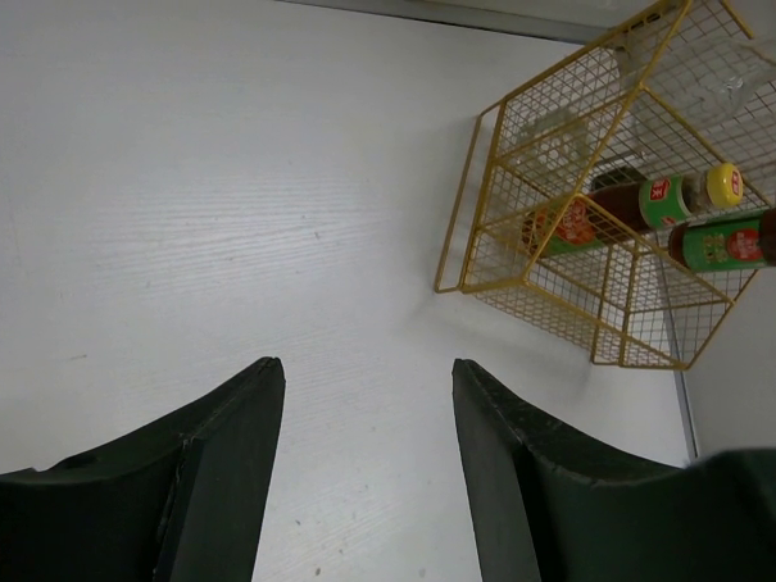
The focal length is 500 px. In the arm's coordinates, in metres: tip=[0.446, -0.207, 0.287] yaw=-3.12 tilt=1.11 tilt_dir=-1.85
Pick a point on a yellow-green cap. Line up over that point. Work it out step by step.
Yellow-green cap: pixel (724, 180)
Spot straight below the gripper: (196, 379)
Offset right in the image ≈ 0.323 m
Offset up in the image ≈ 0.144 m
Image right, in the arm's axes = (cos(yaw), sin(yaw)) = (cos(-3.12), sin(-3.12)) = (-1.000, -0.022)
Image up, in the arm's axes = (-sin(yaw), cos(yaw)) = (0.022, -1.000)
Move = offset right · image right + offset up · image up = 0.323 · (-1.000, -0.022) + 0.144 · (0.022, -1.000) = (-0.320, -0.151) m
Goal = tip + move = (0.446, -0.207) + (-0.320, -0.151) = (0.126, -0.358) m
Distance to move = √((-0.320)² + (-0.151)²) = 0.354 m
Lined up before the move (within 0.02 m)? 0.354 ≥ 0.02, so no
